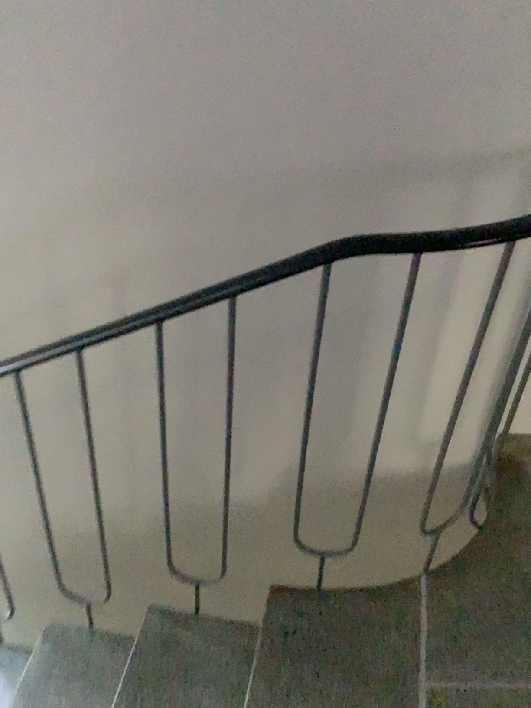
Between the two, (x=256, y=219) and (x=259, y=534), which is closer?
(x=256, y=219)

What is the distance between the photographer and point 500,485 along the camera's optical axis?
2.00 m

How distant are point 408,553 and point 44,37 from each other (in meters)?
1.80

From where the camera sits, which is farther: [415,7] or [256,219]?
[256,219]

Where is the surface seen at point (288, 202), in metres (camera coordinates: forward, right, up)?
(1.56, 0.05, 0.34)

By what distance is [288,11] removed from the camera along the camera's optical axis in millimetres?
1326

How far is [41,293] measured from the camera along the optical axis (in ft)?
5.61

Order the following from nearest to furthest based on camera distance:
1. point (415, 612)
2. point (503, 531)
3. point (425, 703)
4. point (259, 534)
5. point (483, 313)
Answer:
point (483, 313) < point (425, 703) < point (415, 612) < point (503, 531) < point (259, 534)

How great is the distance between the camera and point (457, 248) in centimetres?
117

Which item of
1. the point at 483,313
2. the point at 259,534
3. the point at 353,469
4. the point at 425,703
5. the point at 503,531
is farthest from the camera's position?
the point at 259,534

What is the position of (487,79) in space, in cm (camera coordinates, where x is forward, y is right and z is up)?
(139, 44, 55)

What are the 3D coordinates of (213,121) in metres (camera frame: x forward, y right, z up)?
(1.45, -0.11, 0.48)

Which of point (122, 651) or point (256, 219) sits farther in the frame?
point (122, 651)

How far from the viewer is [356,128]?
57.4 inches

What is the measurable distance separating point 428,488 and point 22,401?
110 cm

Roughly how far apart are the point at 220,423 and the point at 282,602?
54cm

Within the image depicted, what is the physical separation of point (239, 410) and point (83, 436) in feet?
1.40

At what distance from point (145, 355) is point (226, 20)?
84cm

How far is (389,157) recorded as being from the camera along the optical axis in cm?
150

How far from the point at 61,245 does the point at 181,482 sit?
0.83 metres

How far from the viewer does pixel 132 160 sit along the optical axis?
1.50 m

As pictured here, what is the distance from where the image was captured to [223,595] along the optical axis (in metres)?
2.44

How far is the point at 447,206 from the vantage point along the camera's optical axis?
1548mm
